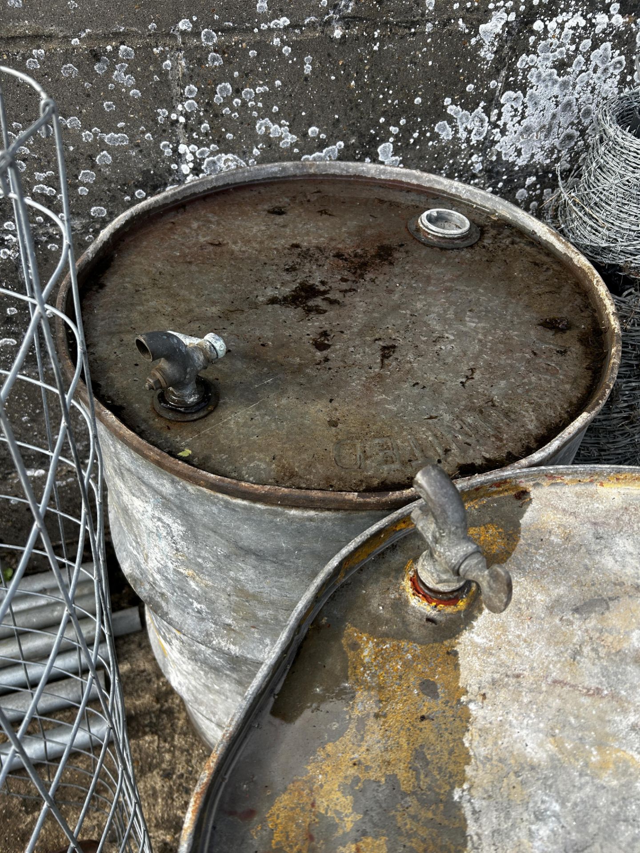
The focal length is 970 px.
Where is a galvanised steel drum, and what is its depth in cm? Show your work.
Position in the image: (317, 380)
Edges: (116, 538), (530, 218)
Size in pixels = √((530 - 116)² + (538 - 218)²) = 523 px
Physical size ≈ 60.0 cm
Distance from the camera = focal length · physical size / size in pixels = 970 · 60.0 / 523 = 111.3 cm
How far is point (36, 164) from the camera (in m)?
1.419
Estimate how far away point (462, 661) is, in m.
0.810
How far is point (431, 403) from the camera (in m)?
1.041
